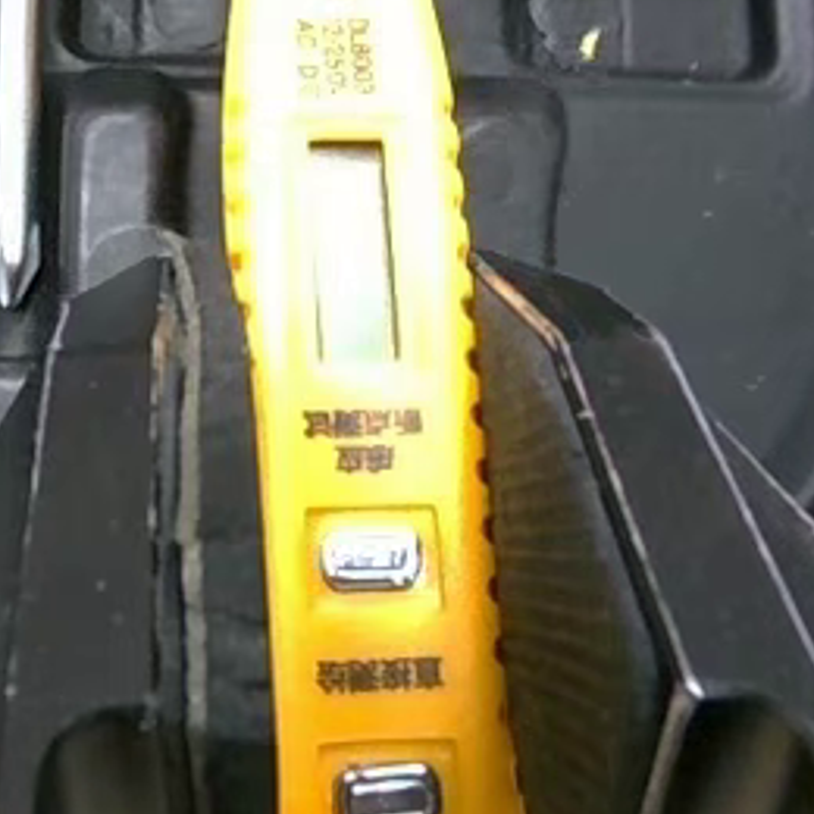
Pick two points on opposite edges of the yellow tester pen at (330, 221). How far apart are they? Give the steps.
Physical size ≈ 1.8 cm
Edge pixels: (226, 230), (460, 211)
Size in the image = √((460 - 226)² + (230 - 211)²) = 235 px
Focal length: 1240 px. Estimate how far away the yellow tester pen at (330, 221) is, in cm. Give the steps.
Depth = focal length · physical size / size in the image = 1240 · 1.8 / 235 = 9.5 cm
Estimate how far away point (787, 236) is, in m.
0.126
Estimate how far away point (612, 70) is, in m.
0.126
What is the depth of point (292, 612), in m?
0.084
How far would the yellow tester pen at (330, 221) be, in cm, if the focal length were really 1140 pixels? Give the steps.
Depth = focal length · physical size / size in the image = 1140 · 1.8 / 235 = 8.7 cm
